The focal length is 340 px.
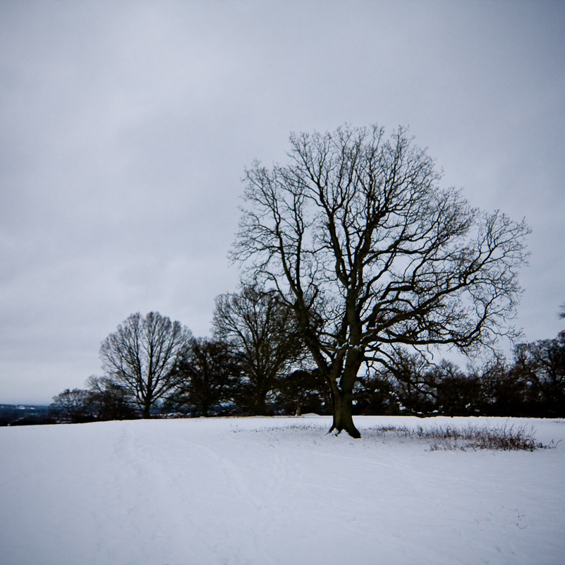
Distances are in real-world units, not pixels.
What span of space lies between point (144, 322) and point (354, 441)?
3261 cm

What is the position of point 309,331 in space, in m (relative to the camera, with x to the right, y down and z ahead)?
(1.16, 2.10, 14.75)

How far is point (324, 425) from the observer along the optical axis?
68.9 feet

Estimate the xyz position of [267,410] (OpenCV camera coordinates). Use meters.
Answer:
(-1.65, 14.19, 38.03)

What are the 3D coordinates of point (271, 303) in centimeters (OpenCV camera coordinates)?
(-53, 99, 1598)

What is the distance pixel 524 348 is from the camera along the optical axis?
29.5 m

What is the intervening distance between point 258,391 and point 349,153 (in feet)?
83.3

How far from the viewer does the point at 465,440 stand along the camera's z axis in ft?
42.5

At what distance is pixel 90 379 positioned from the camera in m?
40.0

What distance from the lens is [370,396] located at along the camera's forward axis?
48.8 feet

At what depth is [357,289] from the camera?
1513cm

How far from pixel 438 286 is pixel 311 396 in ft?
25.2

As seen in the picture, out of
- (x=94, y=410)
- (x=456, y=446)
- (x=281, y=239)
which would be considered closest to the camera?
(x=456, y=446)

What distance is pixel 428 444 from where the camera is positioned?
12859 mm

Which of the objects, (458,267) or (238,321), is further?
(238,321)

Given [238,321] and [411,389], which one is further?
[238,321]

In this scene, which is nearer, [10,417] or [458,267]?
[458,267]

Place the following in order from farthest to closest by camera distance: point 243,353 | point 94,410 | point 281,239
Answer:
point 94,410
point 243,353
point 281,239

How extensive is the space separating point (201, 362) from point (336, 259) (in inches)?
1029

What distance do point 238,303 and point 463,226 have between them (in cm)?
2251

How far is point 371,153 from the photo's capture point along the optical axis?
52.9 feet

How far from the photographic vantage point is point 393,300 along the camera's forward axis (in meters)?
14.6

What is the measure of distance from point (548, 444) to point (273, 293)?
12240 mm
